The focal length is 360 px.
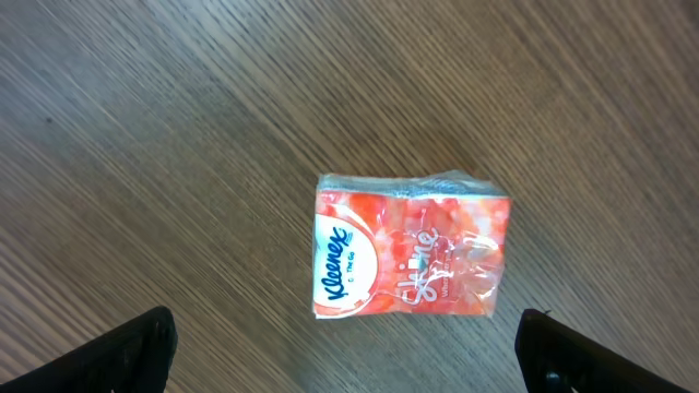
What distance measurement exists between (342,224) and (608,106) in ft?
0.417

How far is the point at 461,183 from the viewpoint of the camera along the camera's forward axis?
140 mm

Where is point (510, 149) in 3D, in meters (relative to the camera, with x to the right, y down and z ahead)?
(0.072, -0.020, 0.155)

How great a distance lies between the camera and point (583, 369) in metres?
0.069

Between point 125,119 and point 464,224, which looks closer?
point 464,224

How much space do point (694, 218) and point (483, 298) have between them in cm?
11.5

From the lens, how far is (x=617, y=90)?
15.0cm

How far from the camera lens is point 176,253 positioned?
16.5 centimetres

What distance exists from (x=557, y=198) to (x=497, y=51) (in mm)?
70

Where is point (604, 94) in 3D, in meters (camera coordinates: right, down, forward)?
(0.111, -0.043, 0.150)

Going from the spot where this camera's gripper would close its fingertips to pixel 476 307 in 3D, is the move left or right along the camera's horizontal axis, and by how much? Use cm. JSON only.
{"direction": "right", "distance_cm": 5.0}

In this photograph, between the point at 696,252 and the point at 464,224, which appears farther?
the point at 696,252

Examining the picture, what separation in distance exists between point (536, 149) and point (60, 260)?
224 millimetres

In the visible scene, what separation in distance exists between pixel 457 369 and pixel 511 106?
129 millimetres

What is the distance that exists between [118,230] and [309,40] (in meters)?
0.122

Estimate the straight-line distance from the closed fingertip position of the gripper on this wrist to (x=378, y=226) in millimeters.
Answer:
41

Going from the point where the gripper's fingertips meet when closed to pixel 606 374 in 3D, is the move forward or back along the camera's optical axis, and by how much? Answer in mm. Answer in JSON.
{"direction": "back", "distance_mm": 32}

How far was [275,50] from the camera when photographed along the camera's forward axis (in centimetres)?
14.7

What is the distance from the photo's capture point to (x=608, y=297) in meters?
0.169

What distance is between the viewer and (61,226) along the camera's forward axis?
0.531ft

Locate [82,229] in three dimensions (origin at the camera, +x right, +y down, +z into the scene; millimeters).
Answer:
(-122, 16, 162)

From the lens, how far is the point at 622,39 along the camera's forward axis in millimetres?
146

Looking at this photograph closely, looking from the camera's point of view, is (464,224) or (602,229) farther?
(602,229)

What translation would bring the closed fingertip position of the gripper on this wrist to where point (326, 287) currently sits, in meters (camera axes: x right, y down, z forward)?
(-0.007, -0.001, 0.035)

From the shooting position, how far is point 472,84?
0.490 feet
